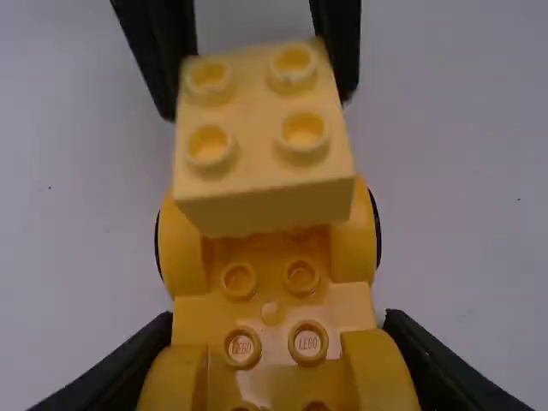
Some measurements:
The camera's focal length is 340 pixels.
How far would I have to move to get from point (x=24, y=113) to point (x=292, y=221) in a straight line? In metres, please. -> 0.151 meters
Is point (x=24, y=113) less than 0.34 meters away from where the picture was taken? -> yes
For the log: distance between point (x=348, y=235) and point (x=60, y=54)? In metres, please. -> 0.177 meters
Check which of point (x=60, y=54) and point (x=467, y=204) is farther from the camera. -> point (x=60, y=54)
What depth would a depth sensor at the camera report for point (x=337, y=396)? In metres, please. -> 0.074 meters
Find the distance between point (x=348, y=235) and the camera. In metres, please. -> 0.084 meters
